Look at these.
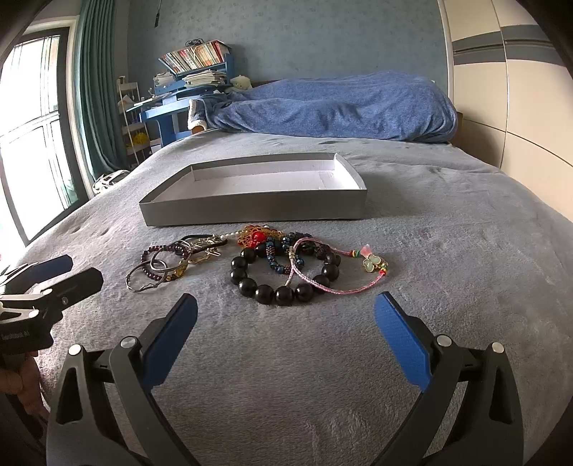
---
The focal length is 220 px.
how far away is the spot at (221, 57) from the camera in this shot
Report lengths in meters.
~1.300 m

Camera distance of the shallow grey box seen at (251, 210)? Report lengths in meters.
~0.249 m

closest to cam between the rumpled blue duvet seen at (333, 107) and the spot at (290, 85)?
The rumpled blue duvet seen at (333, 107)

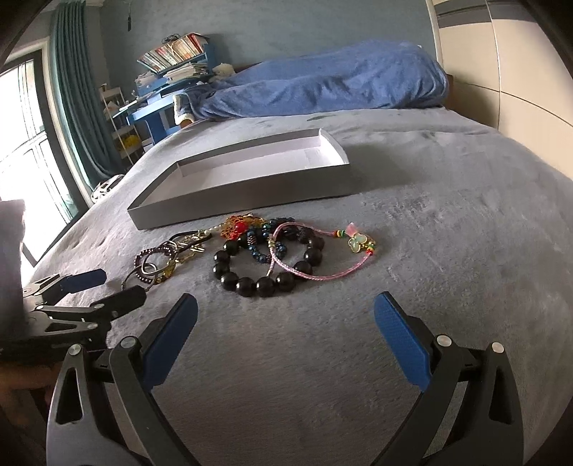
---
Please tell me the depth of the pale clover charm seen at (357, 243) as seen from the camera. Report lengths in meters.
~0.172 m

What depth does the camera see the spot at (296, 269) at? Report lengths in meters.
~0.158 m

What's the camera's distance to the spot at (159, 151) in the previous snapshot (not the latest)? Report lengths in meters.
~0.700 m

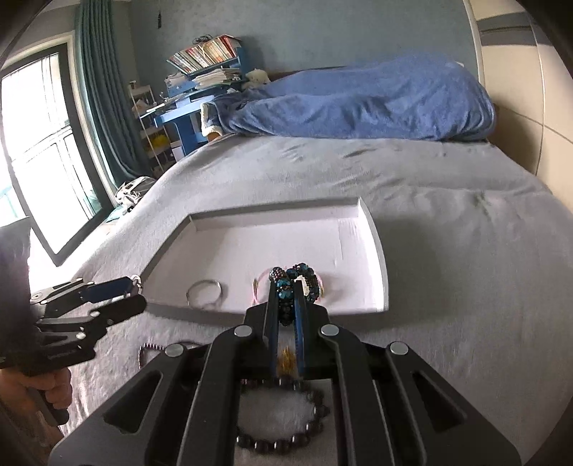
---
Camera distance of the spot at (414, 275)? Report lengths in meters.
~0.222 m

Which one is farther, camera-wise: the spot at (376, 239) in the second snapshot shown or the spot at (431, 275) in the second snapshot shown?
The spot at (376, 239) in the second snapshot shown

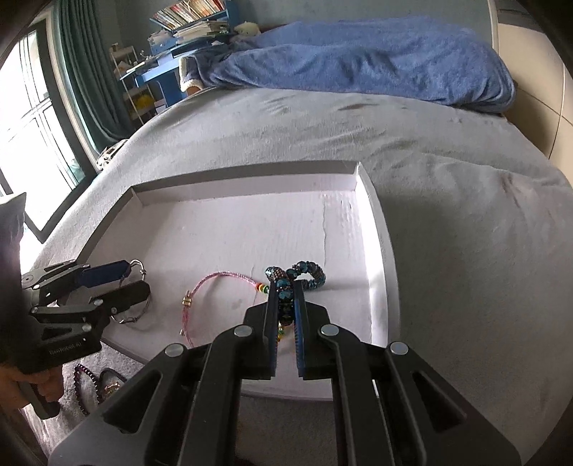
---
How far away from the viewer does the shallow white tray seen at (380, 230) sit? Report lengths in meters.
~0.141 m

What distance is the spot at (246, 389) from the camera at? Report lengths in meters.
~0.112 m

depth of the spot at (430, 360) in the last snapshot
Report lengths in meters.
~0.102 m

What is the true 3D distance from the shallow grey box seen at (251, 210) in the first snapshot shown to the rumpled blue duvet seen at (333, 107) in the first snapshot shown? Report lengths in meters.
~0.923 m

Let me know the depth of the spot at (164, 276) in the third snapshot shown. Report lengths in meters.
~0.288 m

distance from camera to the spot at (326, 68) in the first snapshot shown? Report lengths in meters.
~1.400 m

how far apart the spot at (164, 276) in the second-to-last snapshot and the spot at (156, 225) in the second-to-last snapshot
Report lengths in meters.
~0.203 m

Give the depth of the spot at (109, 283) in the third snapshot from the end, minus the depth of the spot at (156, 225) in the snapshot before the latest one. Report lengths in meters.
-0.244 m

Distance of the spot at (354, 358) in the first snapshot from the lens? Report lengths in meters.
~0.112 m

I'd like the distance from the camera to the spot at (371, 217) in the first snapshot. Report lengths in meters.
~0.255 m

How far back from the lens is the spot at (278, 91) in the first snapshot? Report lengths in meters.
~1.121 m

